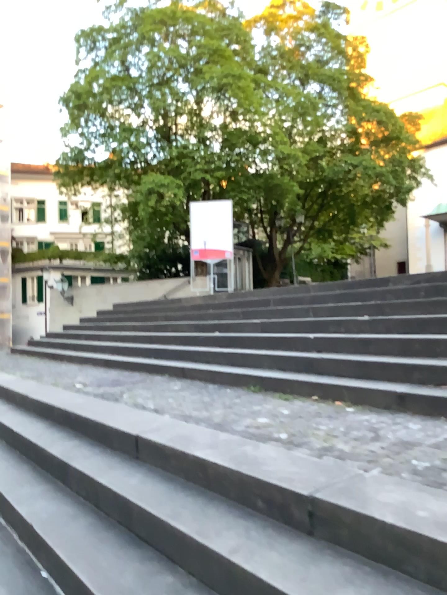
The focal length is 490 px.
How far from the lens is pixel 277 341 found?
4.95 m

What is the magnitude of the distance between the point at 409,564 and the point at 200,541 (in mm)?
739

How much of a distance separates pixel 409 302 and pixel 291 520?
3.00 m

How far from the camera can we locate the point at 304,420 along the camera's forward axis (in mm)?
2939

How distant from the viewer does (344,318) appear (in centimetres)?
472

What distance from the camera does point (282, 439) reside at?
2.38m

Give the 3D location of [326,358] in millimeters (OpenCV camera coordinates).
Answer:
(887, 575, 4219)

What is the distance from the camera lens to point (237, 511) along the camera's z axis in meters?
2.03

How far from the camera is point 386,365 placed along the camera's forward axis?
369cm

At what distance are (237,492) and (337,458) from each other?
18.4 inches

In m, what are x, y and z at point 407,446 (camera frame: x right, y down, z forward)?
(0.88, 0.74, 2.35)

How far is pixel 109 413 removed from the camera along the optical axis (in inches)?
128

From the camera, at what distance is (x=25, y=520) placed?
7.91ft

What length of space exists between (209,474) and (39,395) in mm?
2410

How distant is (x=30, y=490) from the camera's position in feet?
8.59

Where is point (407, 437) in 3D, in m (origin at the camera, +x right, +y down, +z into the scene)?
(0.95, 0.75, 2.53)

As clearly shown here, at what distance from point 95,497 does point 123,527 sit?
0.26m
